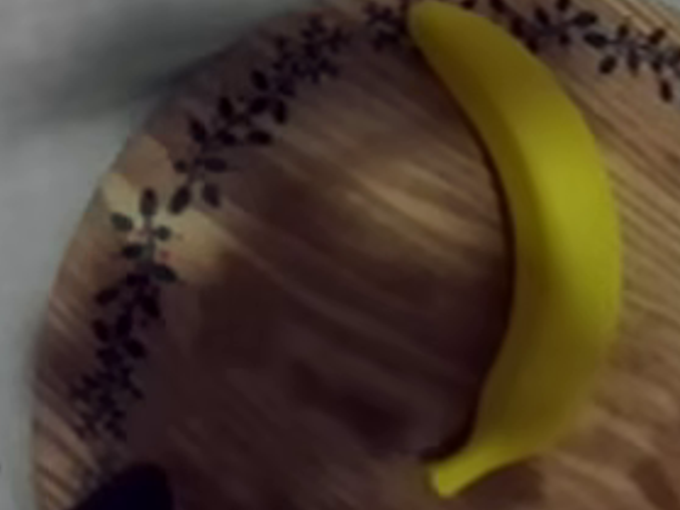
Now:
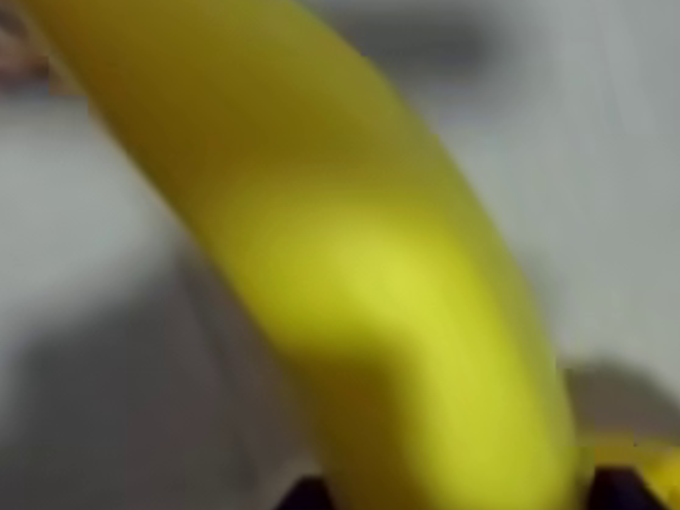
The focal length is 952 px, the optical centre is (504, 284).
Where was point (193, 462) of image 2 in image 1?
out of view
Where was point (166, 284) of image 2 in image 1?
out of view
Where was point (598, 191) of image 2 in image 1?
out of view
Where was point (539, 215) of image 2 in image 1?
out of view
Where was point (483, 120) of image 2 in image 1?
out of view
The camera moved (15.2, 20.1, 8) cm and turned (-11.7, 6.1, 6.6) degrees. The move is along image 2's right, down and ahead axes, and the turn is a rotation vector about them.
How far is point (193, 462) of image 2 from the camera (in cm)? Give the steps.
Same point in image 1: out of view, so can't triangulate
Depth ~ 29.4 cm
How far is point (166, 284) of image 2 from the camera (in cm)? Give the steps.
Same point in image 1: out of view, so can't triangulate
Depth ~ 28.3 cm
